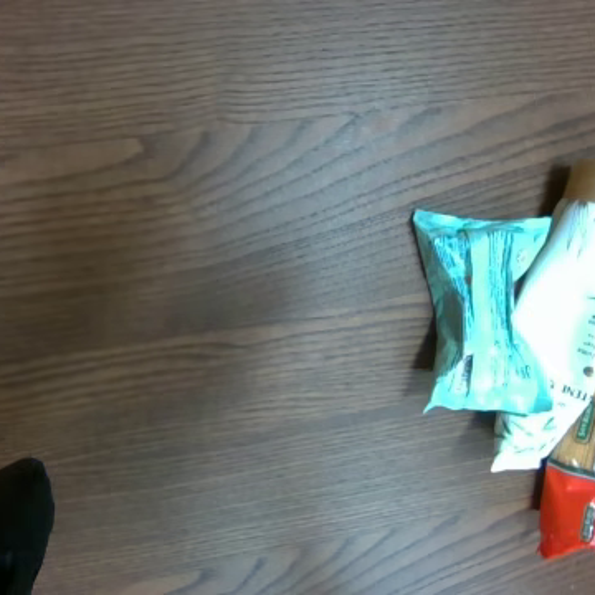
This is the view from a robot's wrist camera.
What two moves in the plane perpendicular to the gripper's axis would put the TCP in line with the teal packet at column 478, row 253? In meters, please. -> right: 0.093m, then down: 0.045m
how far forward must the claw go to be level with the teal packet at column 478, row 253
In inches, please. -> 9.2in
